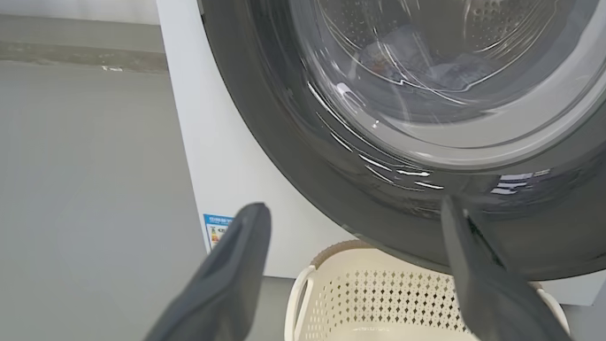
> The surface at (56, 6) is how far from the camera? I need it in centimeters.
about 130.5 centimeters
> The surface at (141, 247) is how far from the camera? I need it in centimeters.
about 76.0 centimeters
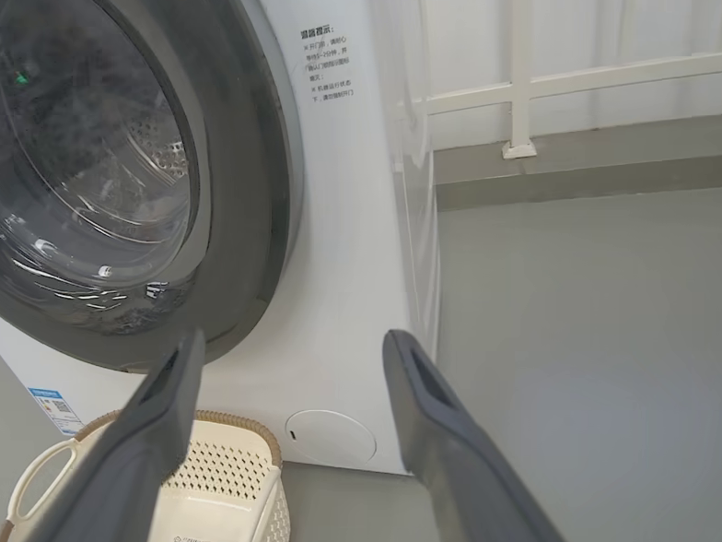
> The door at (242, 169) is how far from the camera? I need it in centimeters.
about 30.4 centimeters
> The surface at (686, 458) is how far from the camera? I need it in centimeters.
about 53.7 centimeters
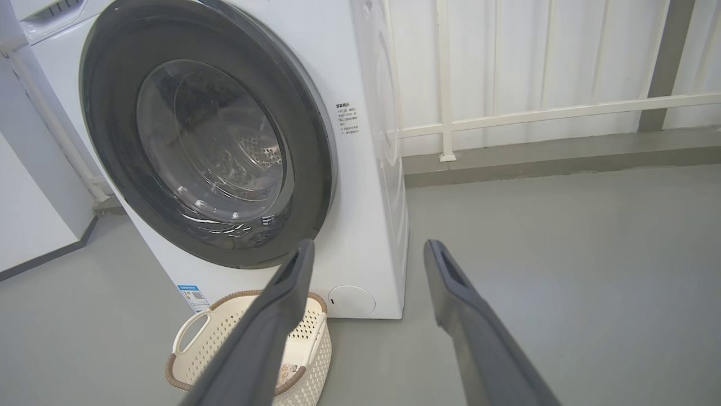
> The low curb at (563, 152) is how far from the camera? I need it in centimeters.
about 112.7 centimeters
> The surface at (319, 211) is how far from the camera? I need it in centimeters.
about 45.7 centimeters
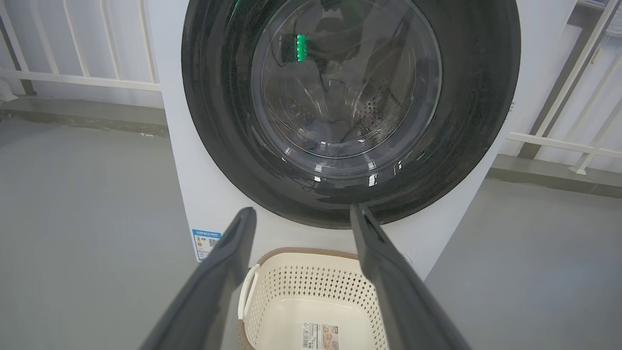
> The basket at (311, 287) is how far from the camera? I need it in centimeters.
about 54.6 centimeters
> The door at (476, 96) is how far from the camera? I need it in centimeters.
about 33.1 centimeters
